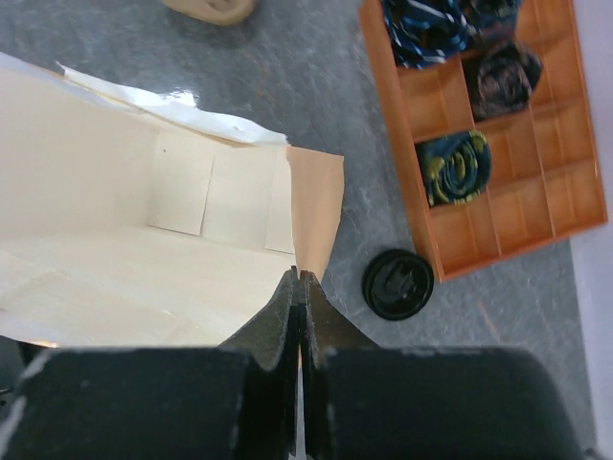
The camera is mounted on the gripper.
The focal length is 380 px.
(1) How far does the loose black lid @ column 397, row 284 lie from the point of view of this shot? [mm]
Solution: About 475 mm from the camera.
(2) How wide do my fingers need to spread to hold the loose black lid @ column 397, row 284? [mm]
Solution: I'd say 90 mm.
